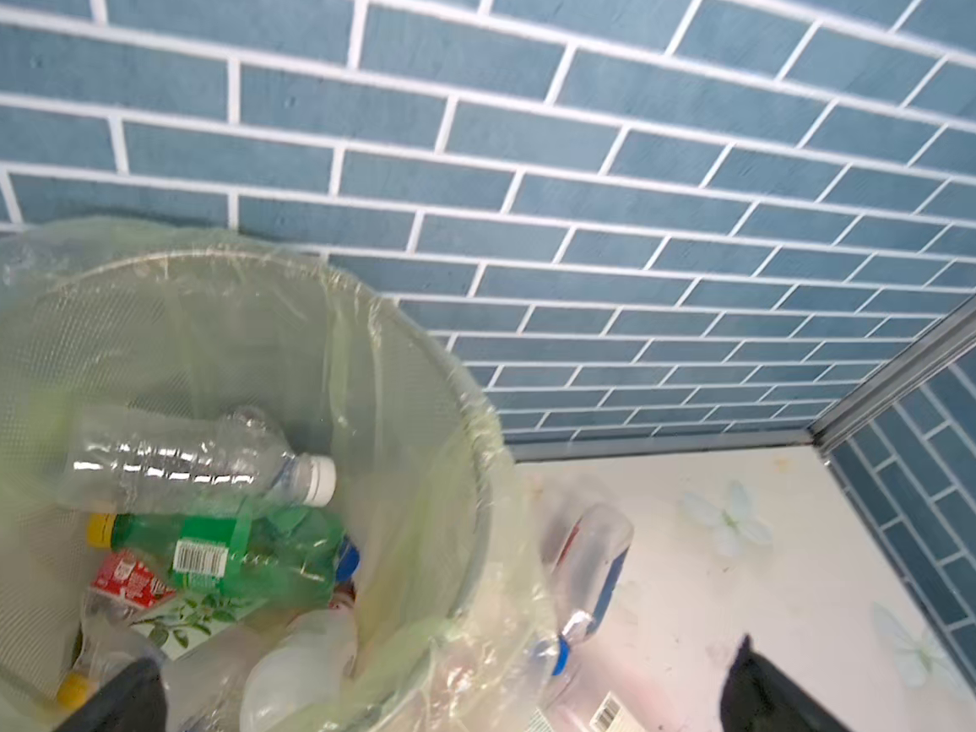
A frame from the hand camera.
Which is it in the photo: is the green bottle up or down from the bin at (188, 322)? Down.
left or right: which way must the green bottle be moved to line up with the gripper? Right.
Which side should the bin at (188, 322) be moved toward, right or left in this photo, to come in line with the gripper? Right.
